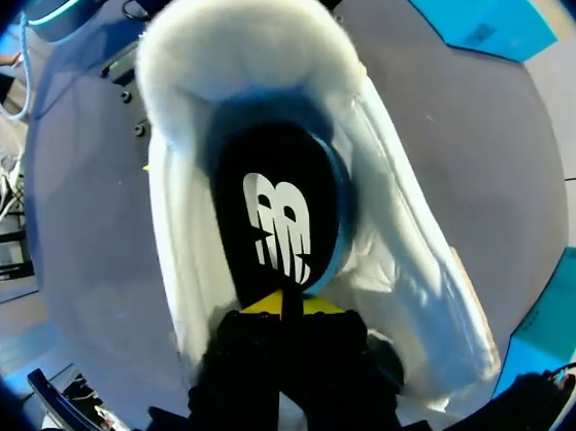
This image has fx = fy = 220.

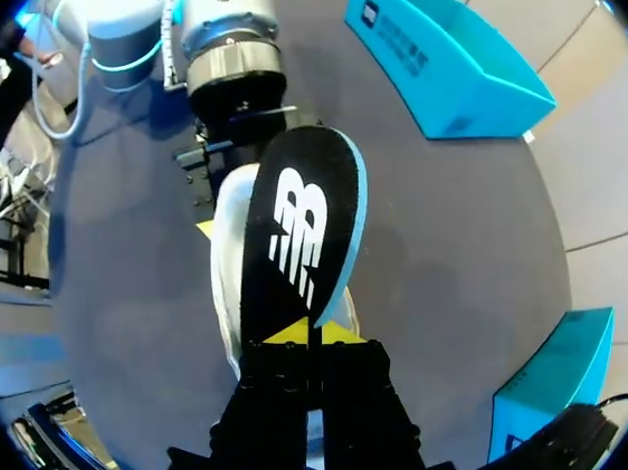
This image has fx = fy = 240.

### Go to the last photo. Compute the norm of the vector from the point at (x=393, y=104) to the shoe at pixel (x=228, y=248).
312 millimeters.

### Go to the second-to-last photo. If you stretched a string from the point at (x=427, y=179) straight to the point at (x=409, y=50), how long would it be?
133 millimeters.

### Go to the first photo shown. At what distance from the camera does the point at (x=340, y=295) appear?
142 millimeters.

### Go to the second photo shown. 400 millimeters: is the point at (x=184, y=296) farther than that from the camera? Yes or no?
No.

